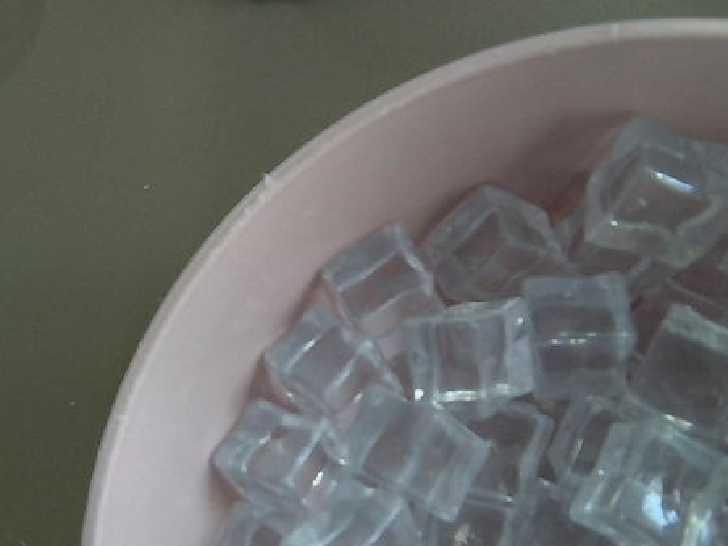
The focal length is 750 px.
Query: Give me the range from the camera to the spot at x=351, y=167. No need to be exact.
Result: 6 in, roughly.
Query: Is the spot at x=52, y=193 farther from the camera than the spot at x=226, y=517, or is it the other way around?
Result: The spot at x=52, y=193, by depth.
Query: what depth is the spot at x=160, y=241 at
No need to be exact.
Result: It's roughly 10 in from the lens.
Query: Compare the spot at x=439, y=31 with the spot at x=518, y=58: which one is closer to the camera?
Result: Closer: the spot at x=518, y=58
Query: Work out how far the spot at x=189, y=508 is from the camera's viewpoint. No need to be exact.
Result: Close to 6 in.
Query: Compute the norm of the vector from the spot at x=160, y=241 to the spot at x=518, y=58. No need to be exact.
Result: About 6 in.
Query: Please estimate how far the spot at x=52, y=193 lies from the spot at x=439, y=31. No need to be exact.
Result: Close to 6 in.
Query: Now find how far the spot at x=226, y=517 is from the spot at x=351, y=167. No need to be exact.
Result: I'd say 3 in.
